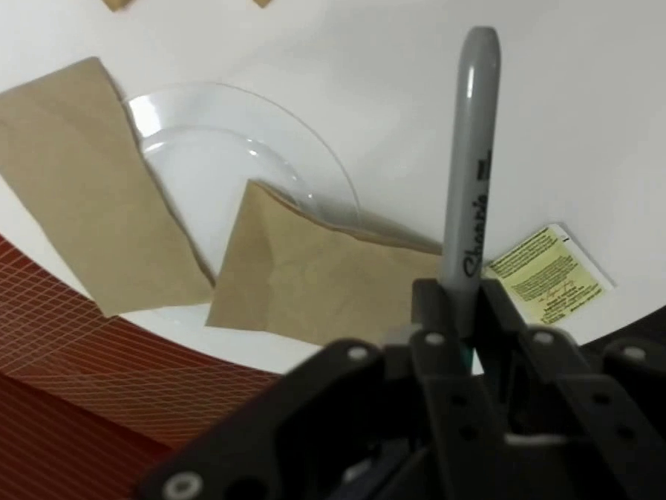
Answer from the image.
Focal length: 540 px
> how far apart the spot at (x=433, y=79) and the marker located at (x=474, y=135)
17.0 centimeters or so.
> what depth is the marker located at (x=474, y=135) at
Roughly 13.9 centimeters from the viewpoint.
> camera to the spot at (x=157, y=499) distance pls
Roughly 8.1 centimeters.
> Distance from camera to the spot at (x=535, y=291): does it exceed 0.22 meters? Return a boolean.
true
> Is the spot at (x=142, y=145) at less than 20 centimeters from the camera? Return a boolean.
false
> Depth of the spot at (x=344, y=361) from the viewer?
Estimated at 11.7 centimeters.
